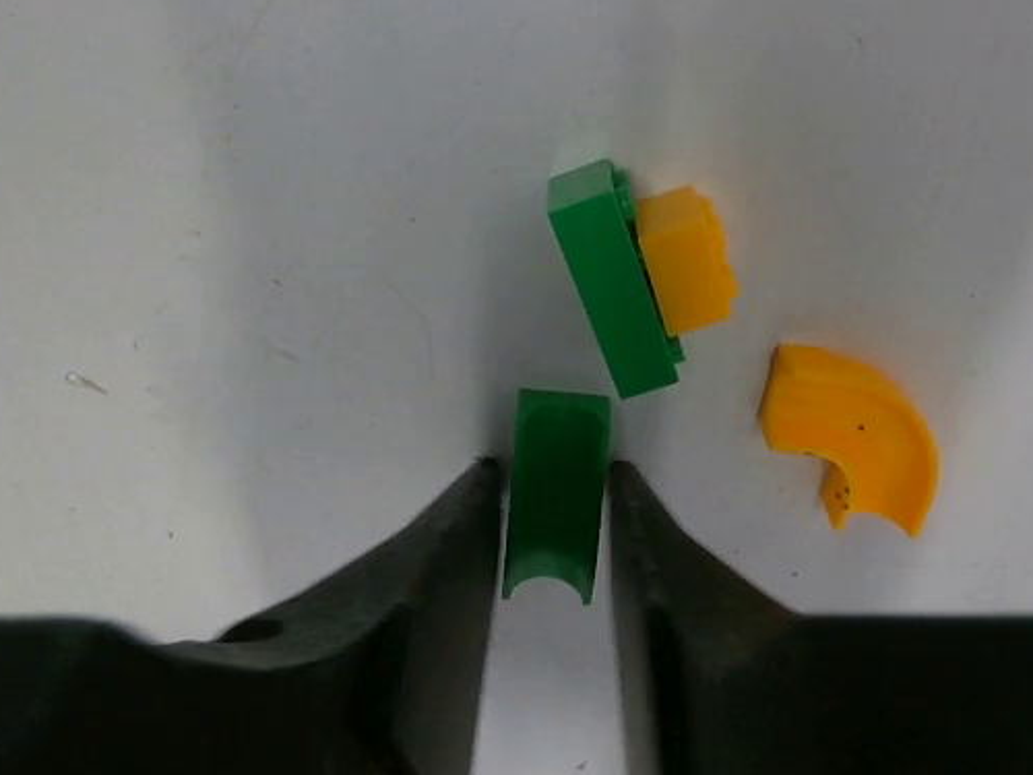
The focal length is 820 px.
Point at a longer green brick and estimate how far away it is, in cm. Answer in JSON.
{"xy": [610, 280], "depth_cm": 11.3}
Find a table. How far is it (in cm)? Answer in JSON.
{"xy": [215, 133], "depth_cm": 11.7}
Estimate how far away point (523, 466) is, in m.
0.14
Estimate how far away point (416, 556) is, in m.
0.10
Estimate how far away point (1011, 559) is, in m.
0.16
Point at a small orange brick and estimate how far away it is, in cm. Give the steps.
Location: (689, 257)
Opposite edges: (669, 190), (706, 325)
Apparent size = sqrt((706 - 669)^2 + (325 - 190)^2) = 140 px
Real size: about 2.1 cm
Depth = focal length * real size / apparent size = 820 * 2.1 / 140 = 12.3 cm
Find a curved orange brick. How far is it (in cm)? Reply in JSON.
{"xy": [854, 430], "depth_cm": 13.6}
